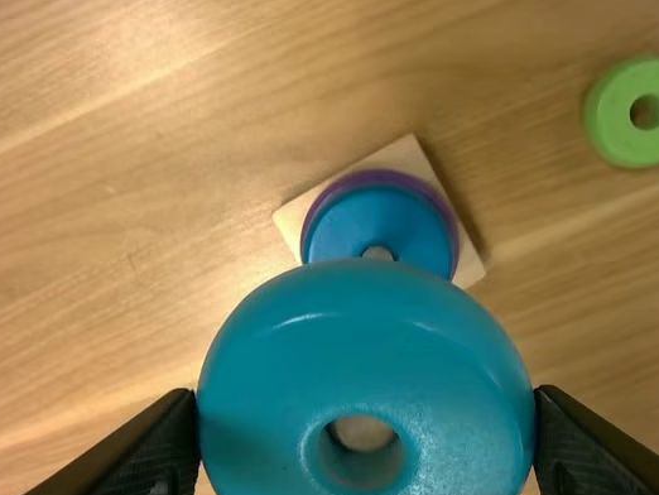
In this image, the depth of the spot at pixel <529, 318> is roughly 274 mm.
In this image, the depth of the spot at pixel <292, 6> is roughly 255 mm.
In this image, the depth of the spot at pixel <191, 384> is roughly 306 mm.
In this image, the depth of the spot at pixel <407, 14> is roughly 249 mm.
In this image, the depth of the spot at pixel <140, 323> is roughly 302 mm.
